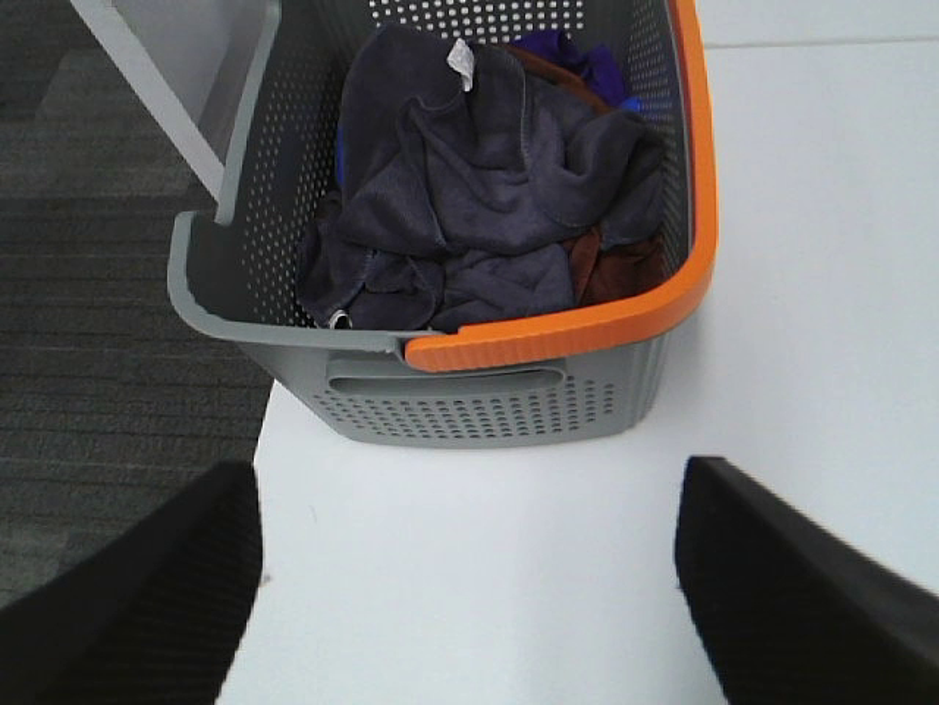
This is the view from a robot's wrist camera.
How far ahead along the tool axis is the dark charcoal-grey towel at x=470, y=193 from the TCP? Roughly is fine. It's 41 centimetres.
